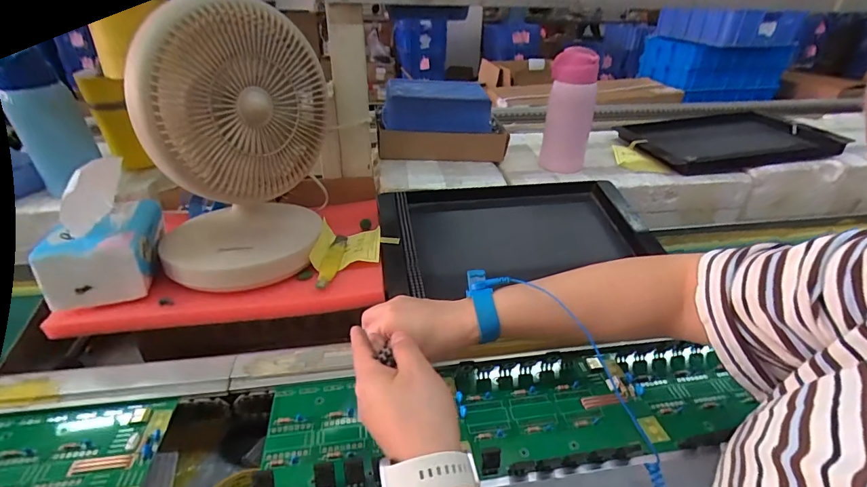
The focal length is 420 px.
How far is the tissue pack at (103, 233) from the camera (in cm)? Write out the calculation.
Opposite edges: (96, 159), (95, 306)
Actual span ~ 16.7 cm
Apparent span = sqrt((96 - 95)**2 + (306 - 159)**2) = 147 px
Distance from the camera = focal length * actual span / apparent span = 420 * 16.7 / 147 = 47.7 cm
